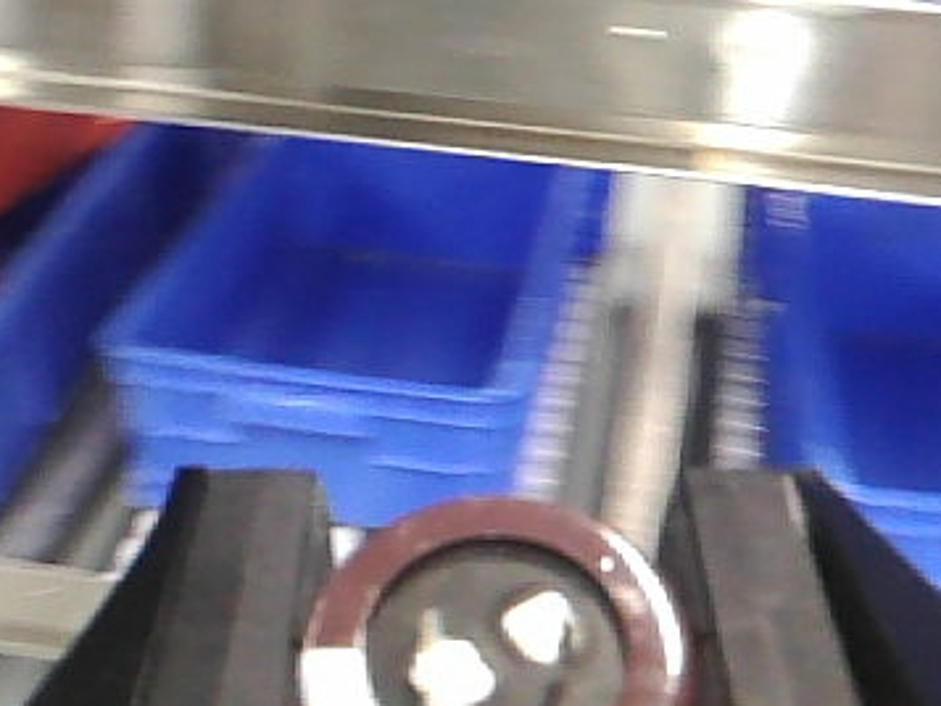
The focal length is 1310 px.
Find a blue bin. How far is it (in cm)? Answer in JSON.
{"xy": [346, 314], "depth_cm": 135.4}
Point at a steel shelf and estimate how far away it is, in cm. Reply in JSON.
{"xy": [441, 40], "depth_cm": 64.7}
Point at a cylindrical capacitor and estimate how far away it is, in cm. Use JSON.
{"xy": [488, 673], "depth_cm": 10.2}
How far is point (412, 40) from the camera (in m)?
0.65
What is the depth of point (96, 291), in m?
1.23
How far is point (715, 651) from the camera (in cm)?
9.7
